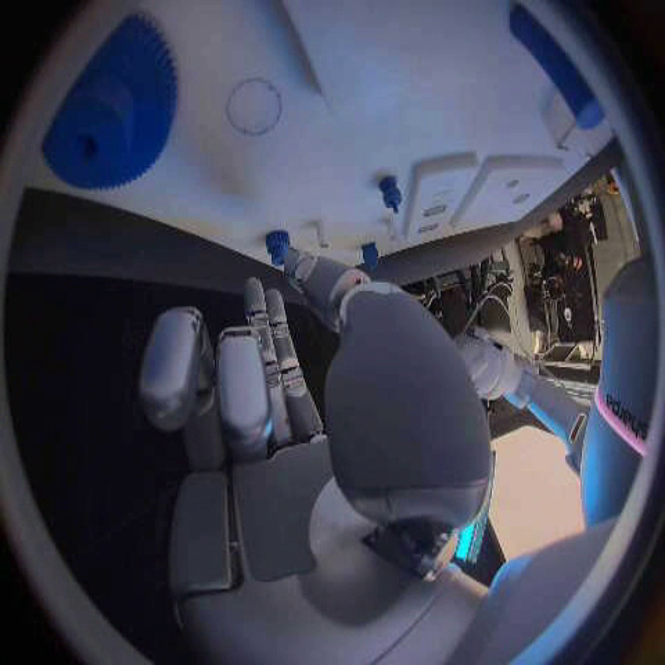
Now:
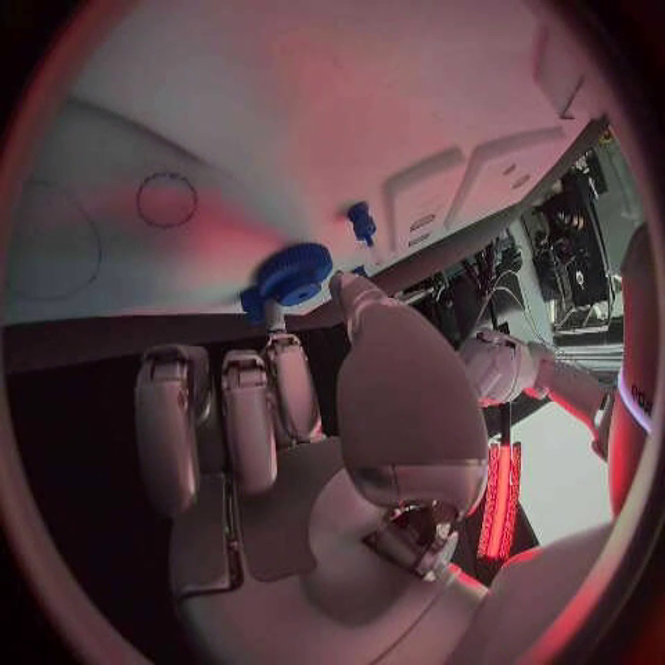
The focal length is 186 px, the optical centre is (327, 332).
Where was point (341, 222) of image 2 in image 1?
[373, 189]
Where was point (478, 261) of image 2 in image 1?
[472, 274]
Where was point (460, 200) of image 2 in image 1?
[468, 200]
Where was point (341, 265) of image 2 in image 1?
[358, 236]
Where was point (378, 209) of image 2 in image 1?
[405, 186]
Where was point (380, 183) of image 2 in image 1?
[411, 164]
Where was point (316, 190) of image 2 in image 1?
[365, 153]
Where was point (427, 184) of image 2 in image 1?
[446, 176]
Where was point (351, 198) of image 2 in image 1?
[385, 169]
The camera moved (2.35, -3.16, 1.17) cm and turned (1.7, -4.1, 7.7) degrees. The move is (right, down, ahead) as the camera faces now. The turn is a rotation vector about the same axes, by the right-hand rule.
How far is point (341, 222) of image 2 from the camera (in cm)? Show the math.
Match in image 1: (373, 189)
Lens distortion: too large to triangulate
Estimated depth ≈ 11.6 cm
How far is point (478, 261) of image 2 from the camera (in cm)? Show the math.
Match in image 1: (472, 274)
Lens distortion: too large to triangulate
Estimated depth ≈ 56.9 cm
